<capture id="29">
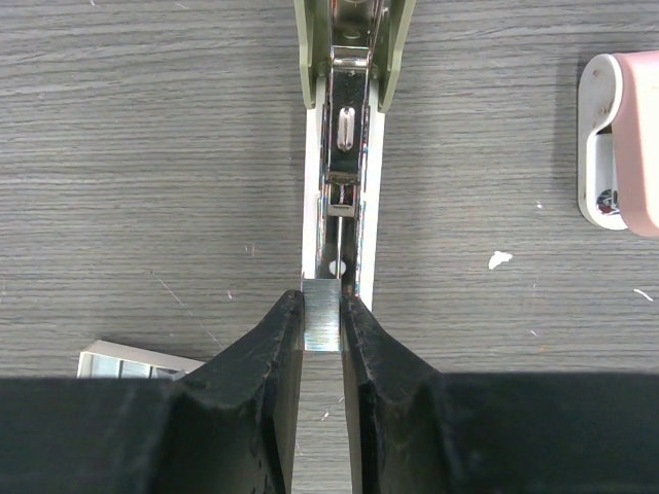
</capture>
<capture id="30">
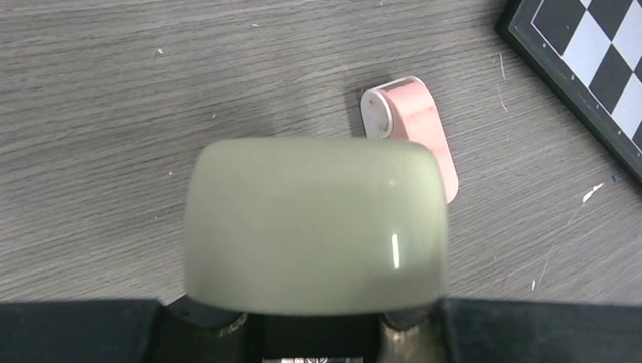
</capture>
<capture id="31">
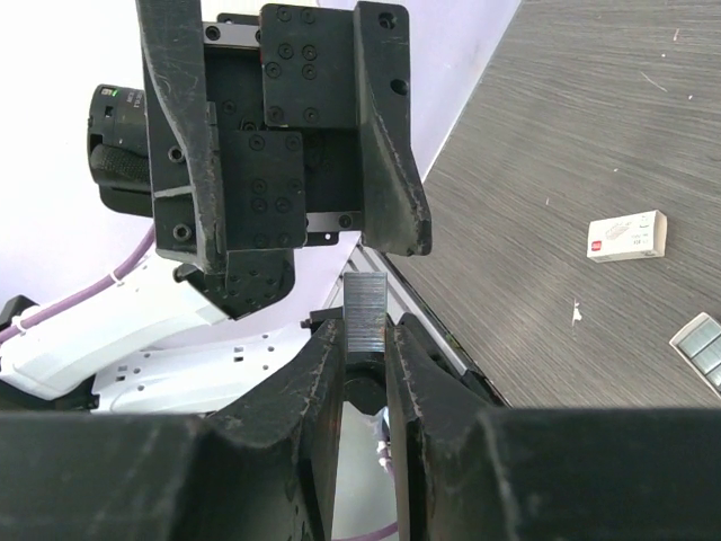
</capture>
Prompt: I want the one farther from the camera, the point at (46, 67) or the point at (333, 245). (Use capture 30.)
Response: The point at (46, 67)

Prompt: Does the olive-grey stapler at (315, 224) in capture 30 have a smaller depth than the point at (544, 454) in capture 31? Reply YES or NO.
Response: NO

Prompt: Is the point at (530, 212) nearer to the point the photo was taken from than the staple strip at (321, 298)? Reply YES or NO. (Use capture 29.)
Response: NO

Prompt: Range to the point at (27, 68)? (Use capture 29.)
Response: About 17.8 cm

